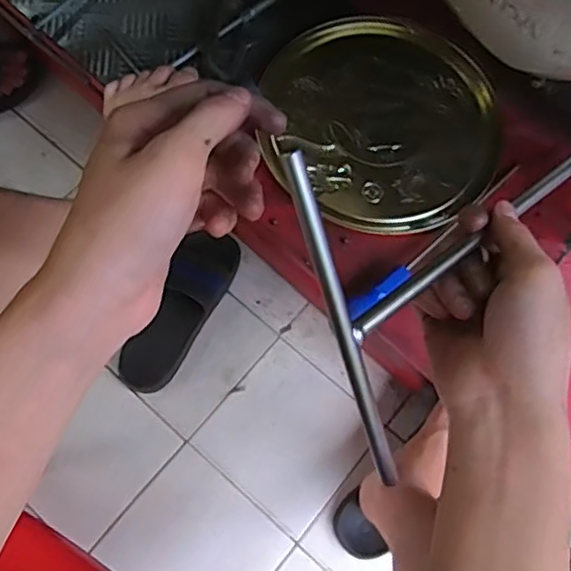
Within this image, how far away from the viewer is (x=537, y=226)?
676 mm

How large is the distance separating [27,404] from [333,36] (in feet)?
1.906

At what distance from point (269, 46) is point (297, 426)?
1.663 ft

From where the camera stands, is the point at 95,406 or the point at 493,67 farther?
the point at 95,406

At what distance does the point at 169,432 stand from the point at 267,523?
0.588ft

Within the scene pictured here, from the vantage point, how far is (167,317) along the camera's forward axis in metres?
0.863

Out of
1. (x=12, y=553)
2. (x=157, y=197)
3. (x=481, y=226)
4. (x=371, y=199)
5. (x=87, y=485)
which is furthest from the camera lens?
(x=87, y=485)

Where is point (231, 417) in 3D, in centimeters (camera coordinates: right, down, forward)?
(-7.7, 18.5, 88.6)

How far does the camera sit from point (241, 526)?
0.844 meters

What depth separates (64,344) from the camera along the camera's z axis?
24.3 cm

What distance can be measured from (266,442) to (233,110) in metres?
0.680

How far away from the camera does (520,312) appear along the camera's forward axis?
31.3 cm

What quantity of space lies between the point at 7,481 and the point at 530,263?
0.848ft

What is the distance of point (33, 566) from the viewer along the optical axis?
0.452m

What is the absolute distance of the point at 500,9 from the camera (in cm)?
41.9

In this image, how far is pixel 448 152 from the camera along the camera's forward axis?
0.666 meters

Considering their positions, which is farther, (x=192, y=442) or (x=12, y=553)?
(x=192, y=442)

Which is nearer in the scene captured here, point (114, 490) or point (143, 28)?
point (143, 28)

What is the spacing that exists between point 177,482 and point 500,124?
605 millimetres

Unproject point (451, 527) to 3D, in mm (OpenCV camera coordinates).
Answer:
(80, 117, 309)

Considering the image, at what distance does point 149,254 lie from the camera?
24.9 centimetres

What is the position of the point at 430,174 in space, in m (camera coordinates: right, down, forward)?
(0.152, -0.116, 0.656)

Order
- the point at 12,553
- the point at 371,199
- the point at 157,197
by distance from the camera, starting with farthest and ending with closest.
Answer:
the point at 371,199 > the point at 12,553 > the point at 157,197
